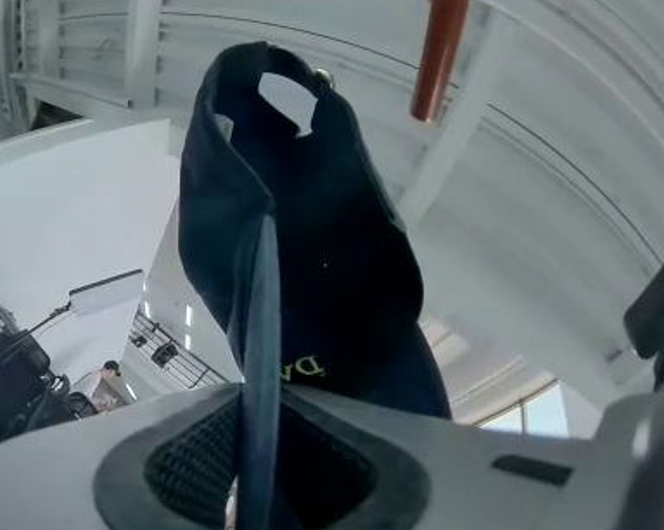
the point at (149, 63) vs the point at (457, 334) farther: point at (457, 334)
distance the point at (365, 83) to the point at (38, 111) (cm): 364
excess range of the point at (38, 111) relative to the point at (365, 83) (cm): 37
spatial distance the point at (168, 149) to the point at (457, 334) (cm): 528
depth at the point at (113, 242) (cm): 153
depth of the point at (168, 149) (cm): 135
